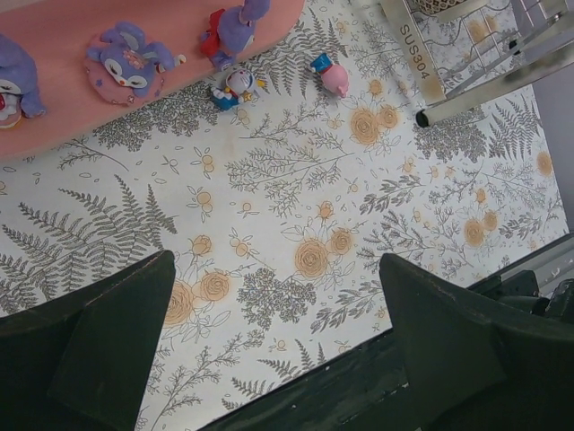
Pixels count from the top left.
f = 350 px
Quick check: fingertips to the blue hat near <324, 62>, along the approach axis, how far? Close to 28.7 centimetres.
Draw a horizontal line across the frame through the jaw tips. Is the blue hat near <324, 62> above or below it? The blue hat near <324, 62> appears above the jaw tips in the frame.
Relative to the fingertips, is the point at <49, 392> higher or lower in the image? The point at <49, 392> is lower in the image.
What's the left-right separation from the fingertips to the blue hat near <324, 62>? For the blue hat near <324, 62>: 4.7 centimetres right.
